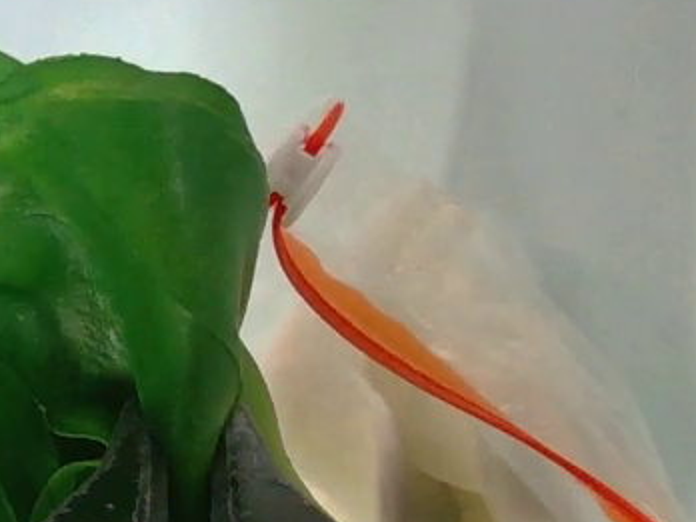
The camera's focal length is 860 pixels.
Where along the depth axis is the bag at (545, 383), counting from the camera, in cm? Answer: 32.7
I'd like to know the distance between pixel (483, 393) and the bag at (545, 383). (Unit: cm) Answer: 2.2
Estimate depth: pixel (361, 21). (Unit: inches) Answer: 16.8
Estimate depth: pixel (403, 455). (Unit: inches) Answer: 13.1
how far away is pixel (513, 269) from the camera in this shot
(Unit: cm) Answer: 35.2
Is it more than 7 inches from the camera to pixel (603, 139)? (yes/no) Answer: yes
